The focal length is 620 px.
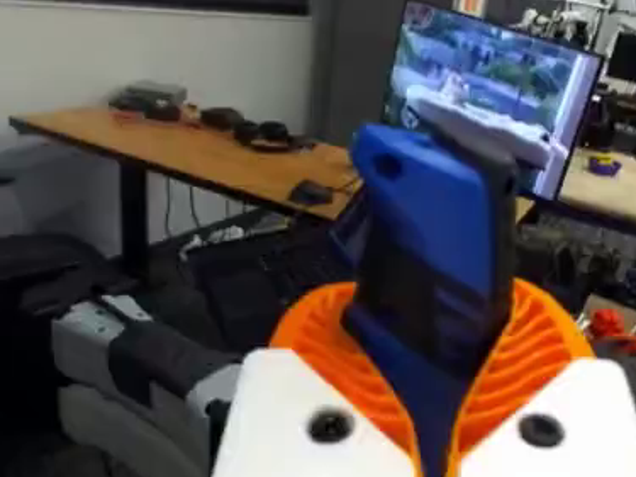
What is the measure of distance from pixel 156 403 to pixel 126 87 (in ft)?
7.453

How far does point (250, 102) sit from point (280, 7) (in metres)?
0.492

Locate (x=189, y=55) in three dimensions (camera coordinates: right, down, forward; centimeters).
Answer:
(-53.5, -77.8, 277.3)

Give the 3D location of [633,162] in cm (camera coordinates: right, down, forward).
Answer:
(134.5, -33.0, 249.8)

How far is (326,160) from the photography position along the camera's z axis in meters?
2.009

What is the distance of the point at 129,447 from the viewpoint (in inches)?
19.67

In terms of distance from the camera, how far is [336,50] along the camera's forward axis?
11.095 ft

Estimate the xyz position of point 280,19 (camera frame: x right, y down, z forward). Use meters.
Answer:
(-0.176, -1.091, 3.186)

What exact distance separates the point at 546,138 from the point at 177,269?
1.893 m

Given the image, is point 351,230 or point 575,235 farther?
point 575,235

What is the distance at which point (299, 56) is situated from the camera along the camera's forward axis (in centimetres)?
339.3

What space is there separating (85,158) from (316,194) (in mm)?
1229

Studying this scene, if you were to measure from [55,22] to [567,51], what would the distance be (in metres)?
1.732

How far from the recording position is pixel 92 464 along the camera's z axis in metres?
1.846

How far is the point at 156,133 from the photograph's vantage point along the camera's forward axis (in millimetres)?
2108

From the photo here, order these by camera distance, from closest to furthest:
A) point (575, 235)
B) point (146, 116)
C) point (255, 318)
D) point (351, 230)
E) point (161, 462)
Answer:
point (161, 462) < point (255, 318) < point (351, 230) < point (146, 116) < point (575, 235)

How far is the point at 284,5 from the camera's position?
3.172 metres

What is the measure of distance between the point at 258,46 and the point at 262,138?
1.187 meters

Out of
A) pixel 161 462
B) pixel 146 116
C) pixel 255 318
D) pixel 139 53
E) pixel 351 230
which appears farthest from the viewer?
pixel 139 53

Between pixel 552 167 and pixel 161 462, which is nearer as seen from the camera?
pixel 161 462

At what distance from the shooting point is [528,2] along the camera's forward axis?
5.253 m

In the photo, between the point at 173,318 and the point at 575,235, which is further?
the point at 575,235

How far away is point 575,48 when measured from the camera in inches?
50.69
